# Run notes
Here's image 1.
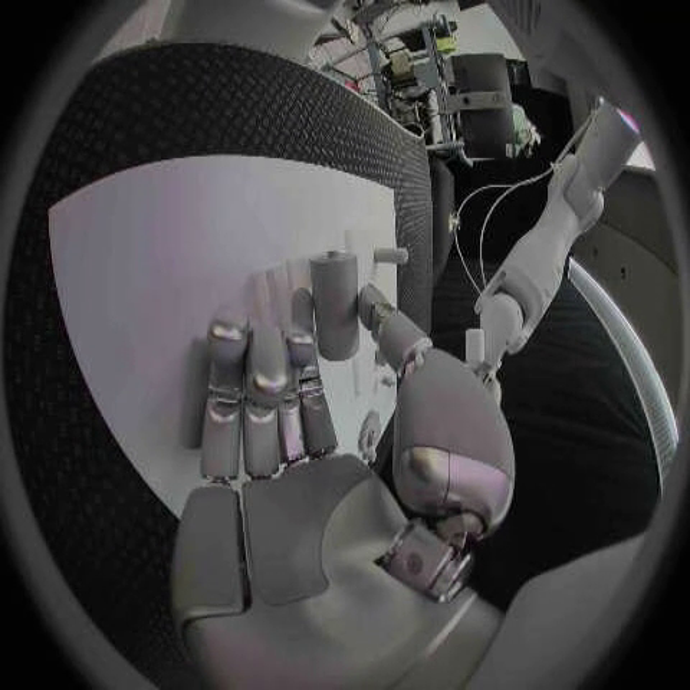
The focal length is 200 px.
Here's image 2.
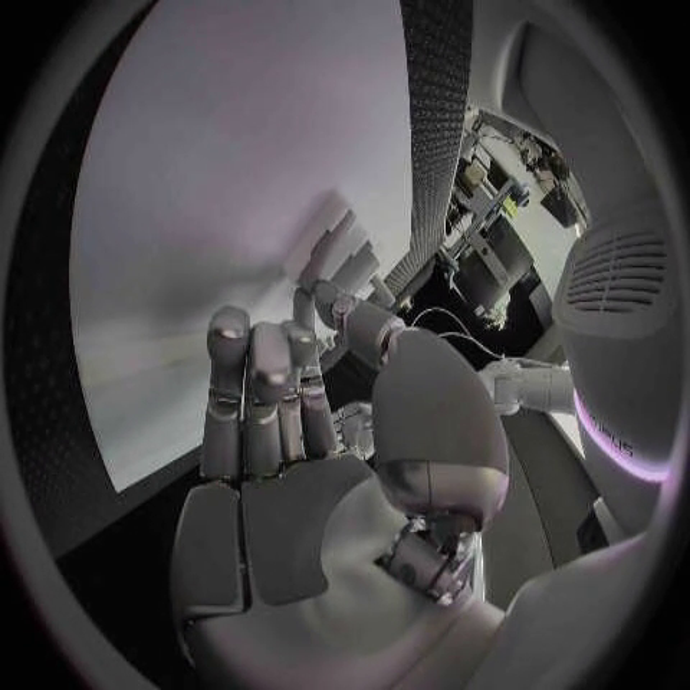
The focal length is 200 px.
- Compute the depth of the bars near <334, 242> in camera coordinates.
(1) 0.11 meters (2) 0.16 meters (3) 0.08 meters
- 1
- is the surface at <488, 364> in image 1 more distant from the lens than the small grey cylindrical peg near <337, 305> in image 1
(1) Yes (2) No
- 1
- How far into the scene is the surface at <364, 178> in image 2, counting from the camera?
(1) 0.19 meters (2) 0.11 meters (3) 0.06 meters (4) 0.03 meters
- 2
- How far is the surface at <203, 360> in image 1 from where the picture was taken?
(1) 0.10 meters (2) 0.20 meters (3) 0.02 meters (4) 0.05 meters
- 1
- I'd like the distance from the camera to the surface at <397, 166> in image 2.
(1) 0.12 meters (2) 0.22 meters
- 1
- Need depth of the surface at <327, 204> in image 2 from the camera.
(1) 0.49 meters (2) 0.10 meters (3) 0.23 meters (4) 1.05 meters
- 2
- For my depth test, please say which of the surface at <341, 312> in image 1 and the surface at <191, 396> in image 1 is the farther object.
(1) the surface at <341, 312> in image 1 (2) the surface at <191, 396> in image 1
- 1
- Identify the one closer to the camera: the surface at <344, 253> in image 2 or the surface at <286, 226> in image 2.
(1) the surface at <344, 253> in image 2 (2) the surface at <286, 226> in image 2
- 2
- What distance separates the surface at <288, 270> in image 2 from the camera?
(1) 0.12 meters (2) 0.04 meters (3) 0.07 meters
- 1
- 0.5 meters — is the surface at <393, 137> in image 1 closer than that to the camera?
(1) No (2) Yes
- 2
